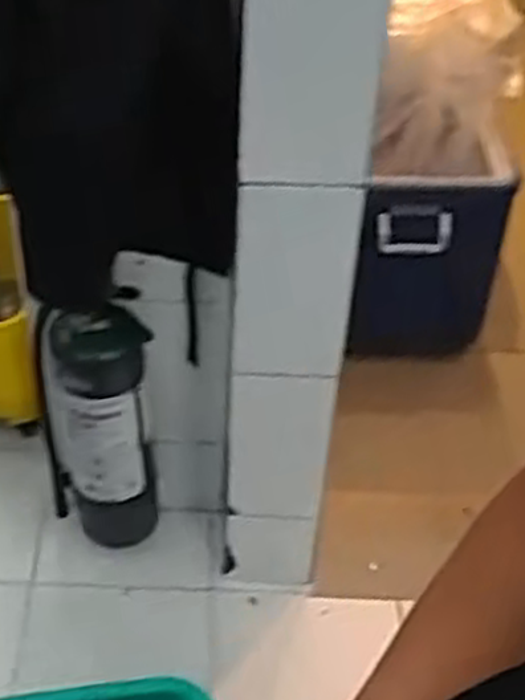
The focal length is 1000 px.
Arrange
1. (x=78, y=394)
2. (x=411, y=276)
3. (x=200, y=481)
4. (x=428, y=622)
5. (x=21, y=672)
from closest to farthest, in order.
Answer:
(x=428, y=622), (x=78, y=394), (x=21, y=672), (x=200, y=481), (x=411, y=276)

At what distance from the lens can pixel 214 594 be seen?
5.196 ft

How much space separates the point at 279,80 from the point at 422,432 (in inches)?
49.42

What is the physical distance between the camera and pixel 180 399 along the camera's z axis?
146.5cm

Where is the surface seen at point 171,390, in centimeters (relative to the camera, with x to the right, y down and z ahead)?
(-13.2, 5.9, 143.5)

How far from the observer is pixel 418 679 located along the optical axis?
0.415 metres

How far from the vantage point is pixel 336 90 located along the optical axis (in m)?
1.067

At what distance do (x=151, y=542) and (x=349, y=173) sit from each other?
2.493 ft

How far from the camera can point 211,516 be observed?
1.646 metres

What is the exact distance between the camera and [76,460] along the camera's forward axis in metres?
1.407

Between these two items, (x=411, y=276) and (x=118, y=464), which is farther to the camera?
(x=411, y=276)

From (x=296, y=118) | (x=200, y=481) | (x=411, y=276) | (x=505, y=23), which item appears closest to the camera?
(x=296, y=118)

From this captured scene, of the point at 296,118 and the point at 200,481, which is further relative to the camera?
the point at 200,481

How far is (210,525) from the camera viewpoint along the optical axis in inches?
64.73

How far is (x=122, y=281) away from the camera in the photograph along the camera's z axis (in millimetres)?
1340

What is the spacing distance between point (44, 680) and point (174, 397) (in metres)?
0.495

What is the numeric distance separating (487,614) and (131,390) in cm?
97.9

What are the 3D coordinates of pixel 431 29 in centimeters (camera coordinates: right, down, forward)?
(33.7, -64.6, 206.2)

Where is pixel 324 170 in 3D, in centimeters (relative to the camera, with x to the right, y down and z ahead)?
(6.7, -20.0, 112.2)

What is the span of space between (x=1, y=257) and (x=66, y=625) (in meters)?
0.741

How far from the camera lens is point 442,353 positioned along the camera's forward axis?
7.146 feet

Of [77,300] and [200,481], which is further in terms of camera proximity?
[200,481]

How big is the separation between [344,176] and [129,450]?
53.2 centimetres
